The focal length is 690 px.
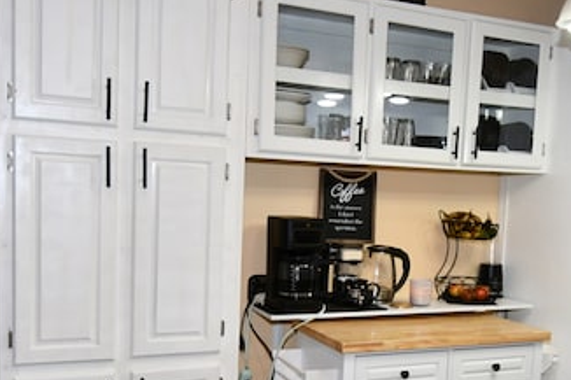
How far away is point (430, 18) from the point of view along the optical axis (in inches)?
118

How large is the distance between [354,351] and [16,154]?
1.36 metres

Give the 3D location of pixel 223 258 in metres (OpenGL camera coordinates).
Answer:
(-0.23, -0.26, -2.63)

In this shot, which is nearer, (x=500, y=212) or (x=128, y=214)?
(x=128, y=214)

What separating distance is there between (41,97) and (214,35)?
64cm

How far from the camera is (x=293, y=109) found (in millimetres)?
2831

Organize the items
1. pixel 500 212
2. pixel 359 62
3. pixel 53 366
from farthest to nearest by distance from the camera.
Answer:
1. pixel 500 212
2. pixel 359 62
3. pixel 53 366

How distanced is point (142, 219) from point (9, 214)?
0.43 meters

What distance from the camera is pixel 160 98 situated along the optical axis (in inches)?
100

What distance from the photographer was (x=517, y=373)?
2.85 m

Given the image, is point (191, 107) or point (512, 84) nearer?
point (191, 107)

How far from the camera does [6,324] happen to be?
2391mm

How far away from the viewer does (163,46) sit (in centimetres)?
256

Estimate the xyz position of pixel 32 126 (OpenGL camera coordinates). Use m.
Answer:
(-0.84, 0.20, -2.42)

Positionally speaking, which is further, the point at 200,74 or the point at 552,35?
the point at 552,35

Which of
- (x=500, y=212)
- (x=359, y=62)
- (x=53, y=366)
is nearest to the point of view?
(x=53, y=366)

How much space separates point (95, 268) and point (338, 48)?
4.31 feet

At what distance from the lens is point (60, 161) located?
2.44 metres

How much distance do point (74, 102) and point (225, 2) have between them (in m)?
0.66

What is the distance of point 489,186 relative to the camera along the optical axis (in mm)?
3519

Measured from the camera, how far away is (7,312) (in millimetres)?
2392

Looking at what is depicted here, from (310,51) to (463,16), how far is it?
0.73m

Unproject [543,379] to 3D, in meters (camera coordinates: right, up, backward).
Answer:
(1.22, -0.89, -3.09)
